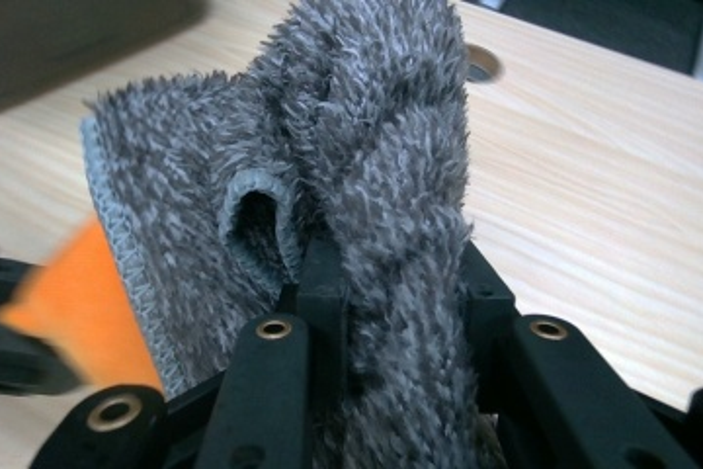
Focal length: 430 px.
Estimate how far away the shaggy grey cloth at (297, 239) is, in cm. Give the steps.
Physical size: about 7.7 cm
Edges: (114, 253), (467, 228)
Apparent size = sqrt((467 - 114)^2 + (253 - 228)^2) = 354 px
Distance = focal length * physical size / apparent size = 430 * 7.7 / 354 = 9.4 cm
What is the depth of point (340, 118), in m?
0.09
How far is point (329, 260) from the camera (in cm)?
8.4
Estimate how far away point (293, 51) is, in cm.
9.5
